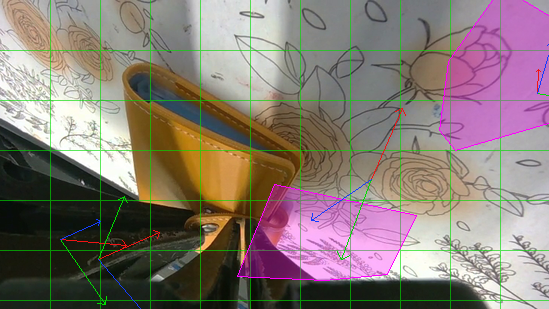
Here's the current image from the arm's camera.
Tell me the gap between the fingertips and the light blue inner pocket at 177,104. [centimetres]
6.0 cm
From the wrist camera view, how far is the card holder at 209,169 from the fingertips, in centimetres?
3.4 cm
